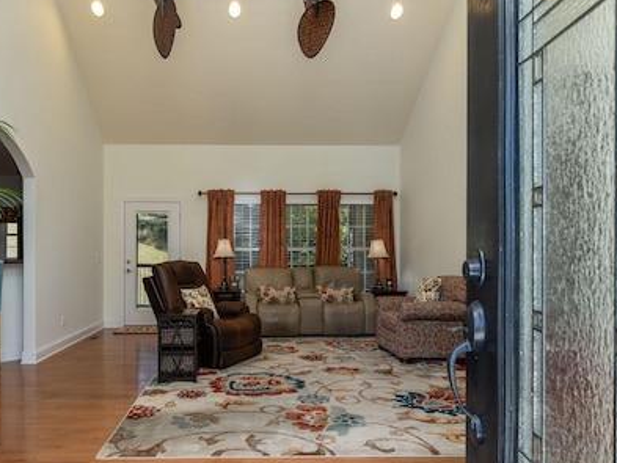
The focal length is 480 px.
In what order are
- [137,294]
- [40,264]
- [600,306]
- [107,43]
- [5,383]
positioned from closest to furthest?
[600,306], [5,383], [40,264], [107,43], [137,294]

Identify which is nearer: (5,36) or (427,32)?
(5,36)

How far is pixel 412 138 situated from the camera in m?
7.37

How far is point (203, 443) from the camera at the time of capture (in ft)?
8.58

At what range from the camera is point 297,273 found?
7163mm

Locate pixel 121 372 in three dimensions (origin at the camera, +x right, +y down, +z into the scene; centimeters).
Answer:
(-172, 130, 421)

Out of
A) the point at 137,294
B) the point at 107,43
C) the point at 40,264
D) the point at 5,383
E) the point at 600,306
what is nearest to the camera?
the point at 600,306

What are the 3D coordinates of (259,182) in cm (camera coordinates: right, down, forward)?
(-79, -76, 764)

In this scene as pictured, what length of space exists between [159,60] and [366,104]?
2.91 metres

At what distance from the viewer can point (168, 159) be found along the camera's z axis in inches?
293

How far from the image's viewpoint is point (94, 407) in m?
3.19

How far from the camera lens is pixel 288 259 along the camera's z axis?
7640 millimetres

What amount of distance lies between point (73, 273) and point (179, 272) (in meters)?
1.69

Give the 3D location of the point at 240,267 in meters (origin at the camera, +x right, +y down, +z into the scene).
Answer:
(-1.09, 0.58, 7.58)

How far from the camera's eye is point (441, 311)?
486 cm

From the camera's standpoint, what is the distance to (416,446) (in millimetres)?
2688

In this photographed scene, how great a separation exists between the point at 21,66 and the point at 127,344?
322 cm

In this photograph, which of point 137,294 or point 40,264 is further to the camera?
point 137,294

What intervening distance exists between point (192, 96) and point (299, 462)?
5.44 meters

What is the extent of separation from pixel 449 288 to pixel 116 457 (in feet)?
12.9

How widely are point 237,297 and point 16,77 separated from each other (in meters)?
3.61

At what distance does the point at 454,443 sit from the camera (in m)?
2.75

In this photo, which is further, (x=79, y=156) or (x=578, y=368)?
(x=79, y=156)
